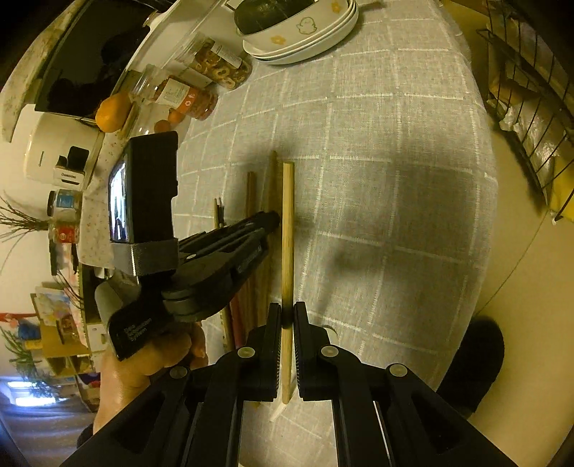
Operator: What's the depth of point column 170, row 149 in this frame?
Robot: The camera is separated from point column 170, row 149 by 9.5 cm.
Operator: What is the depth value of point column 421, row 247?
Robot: The estimated depth of point column 421, row 247 from the camera is 14.6 cm.
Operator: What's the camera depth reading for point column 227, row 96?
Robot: Relative to the camera, point column 227, row 96 sits at a depth of 28.5 cm.
